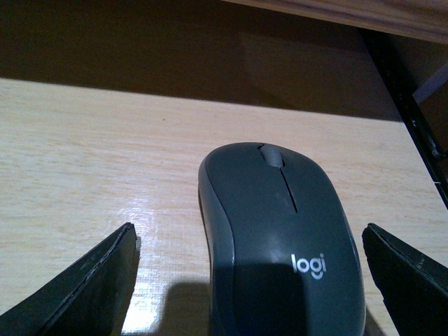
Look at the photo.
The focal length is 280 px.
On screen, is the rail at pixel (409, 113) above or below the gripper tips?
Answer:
above
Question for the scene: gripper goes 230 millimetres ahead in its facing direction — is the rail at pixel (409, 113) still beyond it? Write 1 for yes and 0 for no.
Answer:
0
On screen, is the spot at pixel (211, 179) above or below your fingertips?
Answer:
above
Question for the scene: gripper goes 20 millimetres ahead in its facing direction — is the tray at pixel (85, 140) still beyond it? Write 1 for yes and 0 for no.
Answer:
1
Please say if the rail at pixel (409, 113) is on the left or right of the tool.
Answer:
right
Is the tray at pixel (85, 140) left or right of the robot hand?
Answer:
left
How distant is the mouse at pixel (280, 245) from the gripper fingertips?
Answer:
1.6 centimetres
